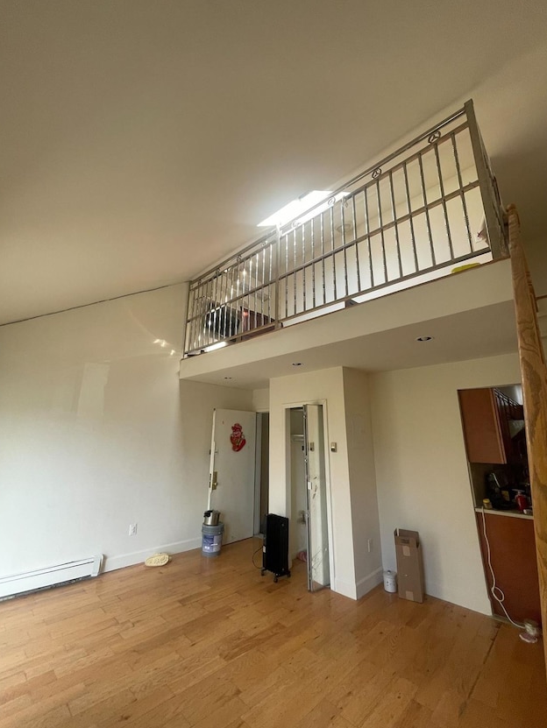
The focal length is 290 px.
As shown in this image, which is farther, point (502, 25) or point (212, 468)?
point (212, 468)

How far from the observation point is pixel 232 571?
3533 millimetres

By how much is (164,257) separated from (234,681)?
12.3 ft

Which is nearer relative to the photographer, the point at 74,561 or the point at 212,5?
the point at 212,5

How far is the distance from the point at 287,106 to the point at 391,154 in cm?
133

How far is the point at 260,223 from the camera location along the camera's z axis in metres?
3.32

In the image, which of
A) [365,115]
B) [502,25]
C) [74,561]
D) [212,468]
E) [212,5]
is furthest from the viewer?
[212,468]

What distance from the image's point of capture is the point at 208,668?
6.73ft

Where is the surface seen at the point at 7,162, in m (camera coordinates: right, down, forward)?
(-1.33, -1.01, 1.45)

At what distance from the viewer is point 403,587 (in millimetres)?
2983

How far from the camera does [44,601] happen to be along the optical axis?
114 inches

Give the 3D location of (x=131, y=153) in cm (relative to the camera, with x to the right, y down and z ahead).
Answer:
(-83, -123, 170)

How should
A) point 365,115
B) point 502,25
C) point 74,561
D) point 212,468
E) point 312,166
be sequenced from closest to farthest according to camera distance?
point 502,25
point 365,115
point 312,166
point 74,561
point 212,468

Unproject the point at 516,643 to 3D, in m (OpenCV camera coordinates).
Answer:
(1.95, 2.25, 2.33)

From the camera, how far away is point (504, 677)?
6.56 ft

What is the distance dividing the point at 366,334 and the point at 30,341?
3.61 m

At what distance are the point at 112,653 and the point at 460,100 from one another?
4.85 m

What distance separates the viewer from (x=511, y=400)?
344 centimetres

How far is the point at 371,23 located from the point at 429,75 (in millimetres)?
682

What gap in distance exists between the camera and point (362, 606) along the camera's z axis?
2827mm

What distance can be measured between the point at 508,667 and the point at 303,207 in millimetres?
4457

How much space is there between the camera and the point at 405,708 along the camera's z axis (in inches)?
69.5

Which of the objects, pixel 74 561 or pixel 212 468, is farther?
pixel 212 468
